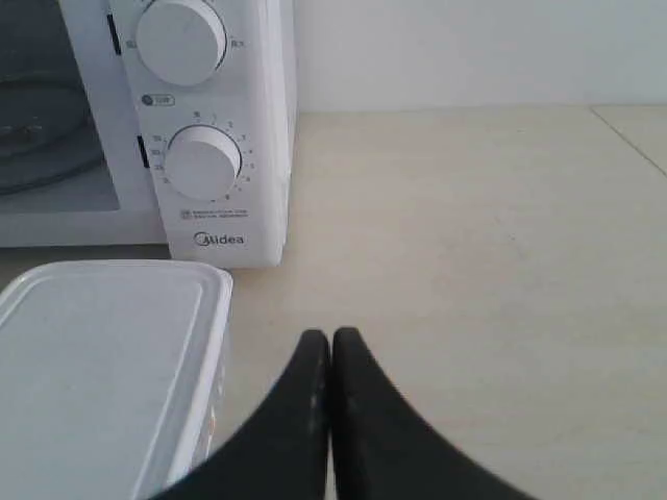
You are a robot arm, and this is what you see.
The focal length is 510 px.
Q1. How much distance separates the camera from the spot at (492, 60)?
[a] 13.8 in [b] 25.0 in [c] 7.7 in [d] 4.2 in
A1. b

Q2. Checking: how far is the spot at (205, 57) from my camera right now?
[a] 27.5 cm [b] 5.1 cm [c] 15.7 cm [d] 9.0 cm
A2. a

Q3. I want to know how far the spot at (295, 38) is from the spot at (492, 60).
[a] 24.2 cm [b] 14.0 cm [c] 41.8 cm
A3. a

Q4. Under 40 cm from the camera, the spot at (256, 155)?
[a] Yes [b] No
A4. a

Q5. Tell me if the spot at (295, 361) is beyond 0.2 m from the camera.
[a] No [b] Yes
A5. a

